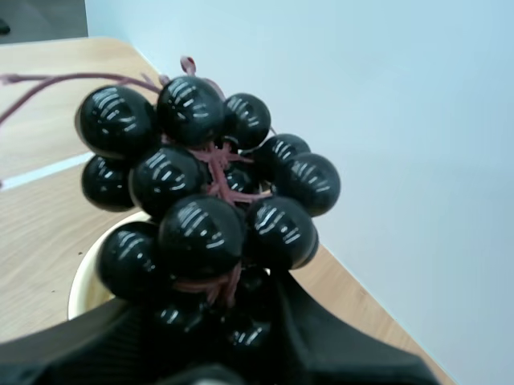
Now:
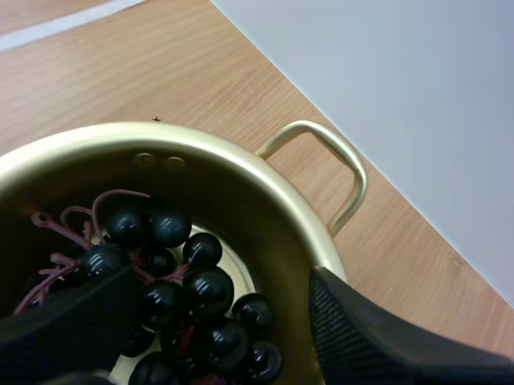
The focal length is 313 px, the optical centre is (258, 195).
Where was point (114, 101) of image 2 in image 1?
hidden
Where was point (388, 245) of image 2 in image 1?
[318, 279]
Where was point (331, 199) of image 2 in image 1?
hidden
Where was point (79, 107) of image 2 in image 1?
hidden
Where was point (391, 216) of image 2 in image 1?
[320, 262]
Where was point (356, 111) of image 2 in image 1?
hidden
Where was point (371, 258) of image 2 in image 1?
[307, 287]
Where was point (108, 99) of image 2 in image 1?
hidden
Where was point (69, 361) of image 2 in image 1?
on the gripper
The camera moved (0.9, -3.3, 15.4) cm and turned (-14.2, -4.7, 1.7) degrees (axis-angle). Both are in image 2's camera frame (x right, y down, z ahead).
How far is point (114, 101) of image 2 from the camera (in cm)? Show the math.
Match in image 1: hidden, so can't triangulate
Depth ≈ 21.8 cm
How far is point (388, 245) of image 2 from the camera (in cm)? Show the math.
Match in image 1: (318, 279)
Lens distortion: small
With the camera's turn undone = (318, 279) rotated by (14.2, 4.7, -1.7) degrees = (344, 198)
Disparity in y = 198 - 245 = -47 px
Pixels from centre = 198 - 195 = 3 px
Depth = (focal length × move down - pixels from centre × move ahead) / disparity = (313 × (-3.3) - 3 × 15.4) / (-47) = (-1032.9 - 46.2) / (-47) = -1079.1 / (-47) = 23.0 cm
